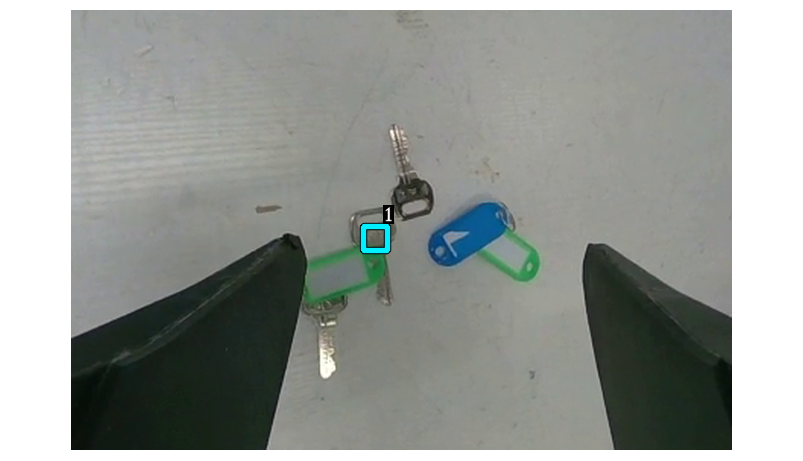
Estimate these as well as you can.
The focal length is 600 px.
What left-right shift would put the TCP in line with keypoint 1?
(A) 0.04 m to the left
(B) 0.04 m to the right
(A)

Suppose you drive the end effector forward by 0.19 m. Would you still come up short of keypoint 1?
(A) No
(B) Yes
(A)

